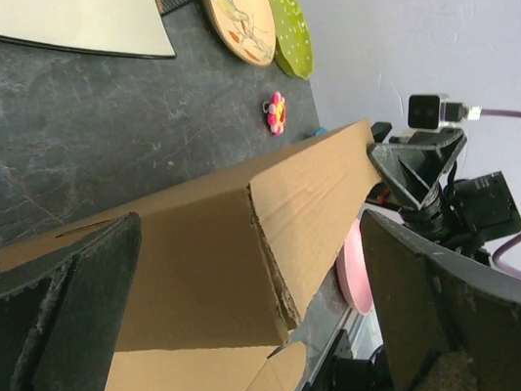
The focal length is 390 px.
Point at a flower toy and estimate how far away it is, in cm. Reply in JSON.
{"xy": [275, 108], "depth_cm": 58.2}
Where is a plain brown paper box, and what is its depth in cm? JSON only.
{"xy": [242, 240], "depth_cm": 13.4}
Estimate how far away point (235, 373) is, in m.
0.410
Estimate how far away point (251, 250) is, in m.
0.133
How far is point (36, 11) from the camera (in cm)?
25.3
